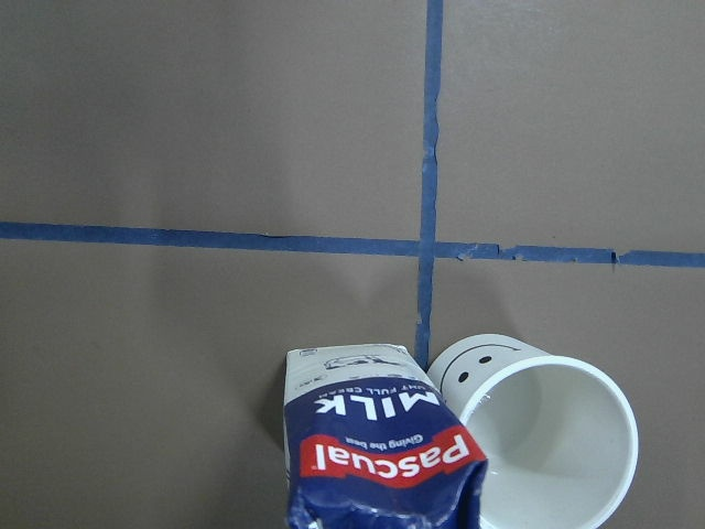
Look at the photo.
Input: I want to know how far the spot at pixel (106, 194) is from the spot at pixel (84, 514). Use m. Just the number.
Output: 0.19
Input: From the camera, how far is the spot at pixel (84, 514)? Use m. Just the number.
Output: 0.31
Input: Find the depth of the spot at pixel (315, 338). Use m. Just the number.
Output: 0.32
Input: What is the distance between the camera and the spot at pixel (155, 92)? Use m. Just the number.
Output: 0.30
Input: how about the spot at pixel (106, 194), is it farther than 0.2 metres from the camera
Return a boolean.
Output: True
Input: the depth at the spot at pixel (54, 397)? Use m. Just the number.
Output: 0.31
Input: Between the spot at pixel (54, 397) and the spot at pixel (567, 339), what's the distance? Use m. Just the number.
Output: 0.32
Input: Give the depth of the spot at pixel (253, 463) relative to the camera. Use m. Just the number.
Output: 0.32
